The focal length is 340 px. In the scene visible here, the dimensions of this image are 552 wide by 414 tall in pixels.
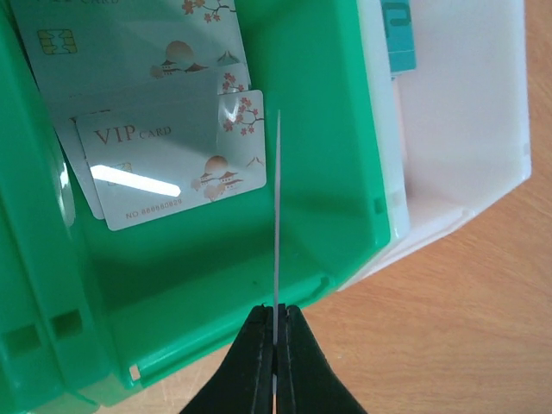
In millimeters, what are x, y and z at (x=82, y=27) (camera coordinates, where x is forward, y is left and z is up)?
(131, 75, 69)

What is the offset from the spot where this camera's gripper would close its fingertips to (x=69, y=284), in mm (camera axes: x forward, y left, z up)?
(-12, 52, 14)

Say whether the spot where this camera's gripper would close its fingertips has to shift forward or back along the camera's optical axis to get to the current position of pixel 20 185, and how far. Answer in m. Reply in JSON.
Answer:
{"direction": "back", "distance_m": 0.018}

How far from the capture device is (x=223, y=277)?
17.6 centimetres

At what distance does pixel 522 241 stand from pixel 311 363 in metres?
0.393

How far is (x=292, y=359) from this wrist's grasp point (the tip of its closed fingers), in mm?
31

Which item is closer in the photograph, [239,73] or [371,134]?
[371,134]

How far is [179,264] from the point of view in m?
0.174

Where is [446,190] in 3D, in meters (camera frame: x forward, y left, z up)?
(0.234, -0.121, 0.010)

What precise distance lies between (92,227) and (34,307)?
77mm

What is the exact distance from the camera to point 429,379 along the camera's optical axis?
0.295 m

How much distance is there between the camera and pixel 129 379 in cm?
12.3

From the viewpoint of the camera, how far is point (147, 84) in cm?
14.4

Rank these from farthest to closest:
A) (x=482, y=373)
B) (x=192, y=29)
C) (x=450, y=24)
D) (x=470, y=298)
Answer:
(x=482, y=373) > (x=470, y=298) > (x=450, y=24) > (x=192, y=29)

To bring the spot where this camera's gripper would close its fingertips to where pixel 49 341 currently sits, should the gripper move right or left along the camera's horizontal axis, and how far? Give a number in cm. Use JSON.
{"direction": "left", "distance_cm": 5.6}

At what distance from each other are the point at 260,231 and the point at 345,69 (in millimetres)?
102

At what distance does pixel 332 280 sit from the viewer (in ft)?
0.552

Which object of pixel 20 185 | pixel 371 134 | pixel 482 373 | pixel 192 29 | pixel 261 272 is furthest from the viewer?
pixel 482 373

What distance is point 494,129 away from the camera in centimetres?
19.8

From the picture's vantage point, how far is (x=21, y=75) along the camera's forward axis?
0.084 m

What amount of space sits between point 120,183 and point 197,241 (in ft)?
0.163

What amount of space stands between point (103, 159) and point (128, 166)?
1.0cm

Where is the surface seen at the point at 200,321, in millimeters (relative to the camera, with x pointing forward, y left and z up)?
(144, 31, -50)

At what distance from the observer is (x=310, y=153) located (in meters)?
0.157

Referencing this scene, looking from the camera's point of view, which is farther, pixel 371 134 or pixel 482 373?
pixel 482 373

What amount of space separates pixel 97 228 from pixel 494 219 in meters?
0.344

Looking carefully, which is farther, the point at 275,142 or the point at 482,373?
the point at 482,373
